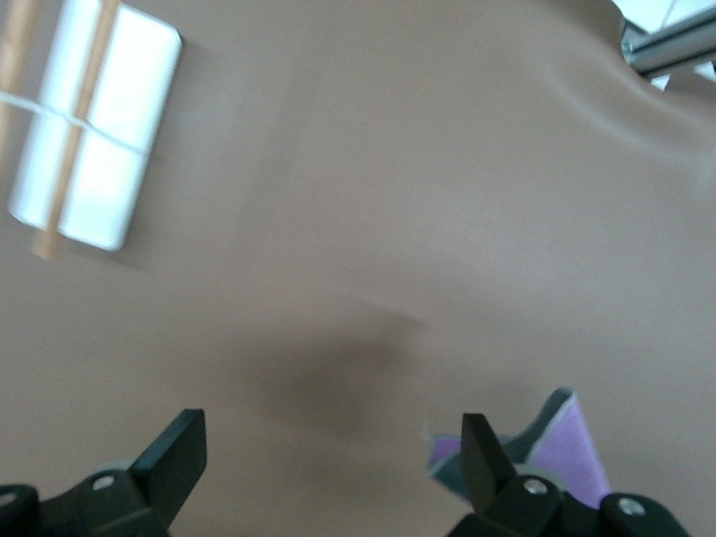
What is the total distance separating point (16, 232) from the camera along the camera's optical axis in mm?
455

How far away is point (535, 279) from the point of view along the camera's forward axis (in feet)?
1.815

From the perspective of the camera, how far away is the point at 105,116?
17.45 inches

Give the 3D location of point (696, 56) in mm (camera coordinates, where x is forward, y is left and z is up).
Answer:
(448, -348, 225)

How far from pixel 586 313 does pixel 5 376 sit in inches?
27.84

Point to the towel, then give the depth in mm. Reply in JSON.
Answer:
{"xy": [574, 437], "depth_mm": 298}

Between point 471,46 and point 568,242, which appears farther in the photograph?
point 568,242

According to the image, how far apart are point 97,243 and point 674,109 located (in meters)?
0.697

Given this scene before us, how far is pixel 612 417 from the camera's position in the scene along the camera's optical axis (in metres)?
0.611

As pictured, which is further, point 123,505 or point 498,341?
point 498,341

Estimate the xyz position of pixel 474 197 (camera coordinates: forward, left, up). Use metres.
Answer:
(0.522, -0.136, 0.091)

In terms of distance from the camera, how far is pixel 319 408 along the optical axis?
1.784 ft

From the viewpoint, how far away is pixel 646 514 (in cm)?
9.3

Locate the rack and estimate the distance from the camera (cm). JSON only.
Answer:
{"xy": [123, 135], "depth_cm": 44.9}

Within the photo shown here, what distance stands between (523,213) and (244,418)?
42.7 cm

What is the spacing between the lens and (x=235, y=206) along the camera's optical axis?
48.3cm

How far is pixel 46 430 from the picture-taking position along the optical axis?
0.499 metres

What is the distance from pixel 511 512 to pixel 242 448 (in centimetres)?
50.6

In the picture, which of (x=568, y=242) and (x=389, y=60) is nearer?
(x=389, y=60)
